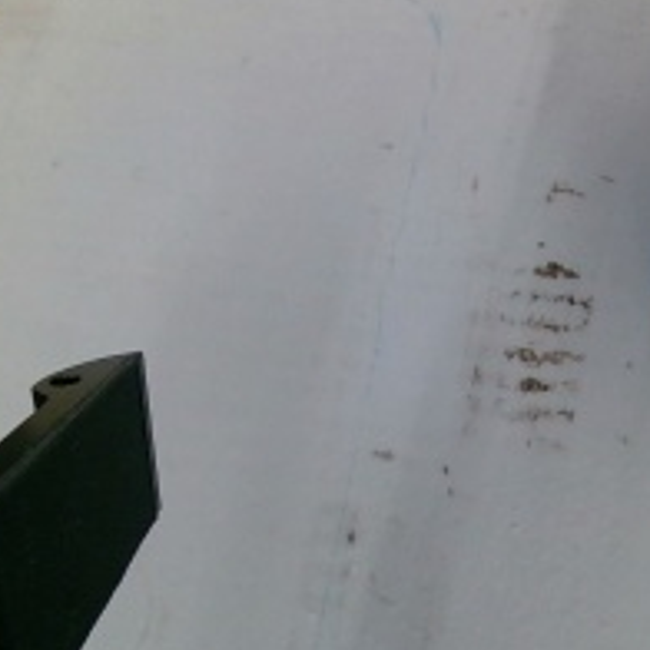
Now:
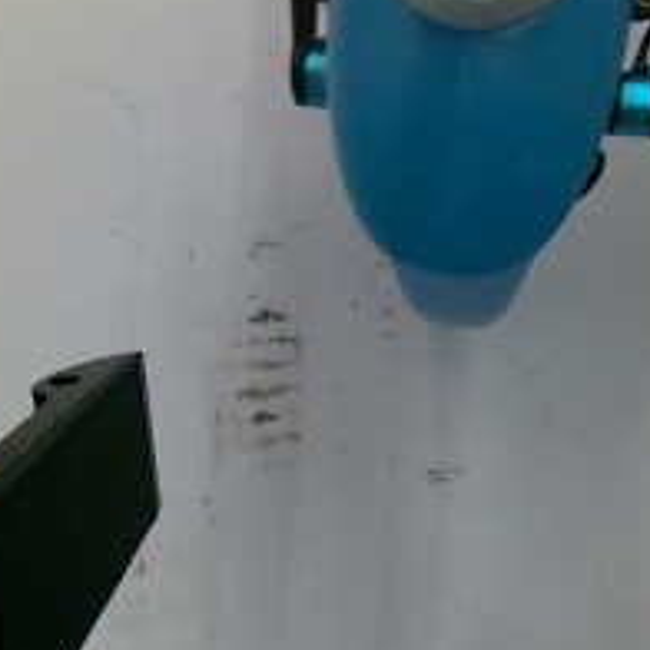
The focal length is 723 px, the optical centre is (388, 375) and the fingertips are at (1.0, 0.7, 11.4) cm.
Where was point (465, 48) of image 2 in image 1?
out of view
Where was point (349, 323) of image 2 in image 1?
out of view
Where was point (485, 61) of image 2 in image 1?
out of view
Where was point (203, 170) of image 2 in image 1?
[504, 99]
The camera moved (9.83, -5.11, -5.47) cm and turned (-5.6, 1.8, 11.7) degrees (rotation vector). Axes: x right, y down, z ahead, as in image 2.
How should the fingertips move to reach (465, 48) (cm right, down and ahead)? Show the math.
Match in image 1: out of view, so can't triangulate
Depth: about 13.8 cm
Right of the camera = (x - centre x) * depth / focal length = (465 - 388) * 13.8 / 723 = 1.5 cm
Down from the camera = (y - centre y) * depth / focal length = (48 - 375) * 13.8 / 723 = -6.2 cm
Offset = (right, down, depth) - fingertips = (1.5, -6.2, 13.8) - (1.0, 0.7, 11.4) = (0.5, -6.9, 2.4) cm
Between the fingers? no
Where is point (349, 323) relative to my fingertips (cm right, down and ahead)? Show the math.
Match in image 1: out of view, so can't triangulate
Depth: about 32.3 cm
Right of the camera = (x - centre x) * depth / focal length = (349 - 388) * 32.3 / 723 = -1.7 cm
Down from the camera = (y - centre y) * depth / focal length = (323 - 375) * 32.3 / 723 = -2.3 cm
Offset = (right, down, depth) - fingertips = (-1.7, -2.3, 32.3) - (1.0, 0.7, 11.4) = (-2.7, -3.0, 20.9) cm
Between the fingers? no
